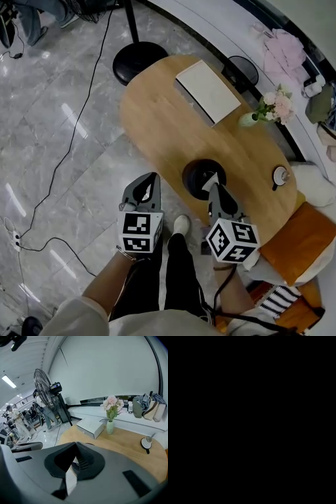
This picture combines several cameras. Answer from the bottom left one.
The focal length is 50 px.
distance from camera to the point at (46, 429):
172.5 cm
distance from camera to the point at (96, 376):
76.5 cm
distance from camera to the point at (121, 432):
37.9 cm
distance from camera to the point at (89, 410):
126.0 cm
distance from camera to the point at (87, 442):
39.5 cm
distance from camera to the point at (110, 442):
34.1 cm
